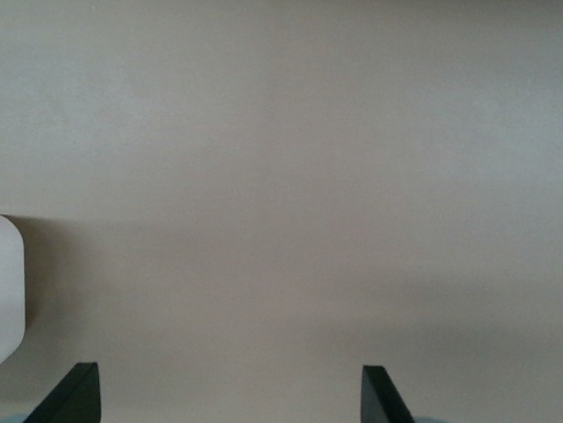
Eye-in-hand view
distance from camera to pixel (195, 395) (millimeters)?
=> 606 mm.
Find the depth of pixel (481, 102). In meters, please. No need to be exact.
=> 0.59 m.
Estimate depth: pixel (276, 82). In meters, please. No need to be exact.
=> 0.58 m.
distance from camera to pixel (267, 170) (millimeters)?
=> 585 mm.
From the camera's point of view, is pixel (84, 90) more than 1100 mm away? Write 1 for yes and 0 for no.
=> 0
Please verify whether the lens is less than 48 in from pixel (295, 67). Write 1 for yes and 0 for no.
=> 1
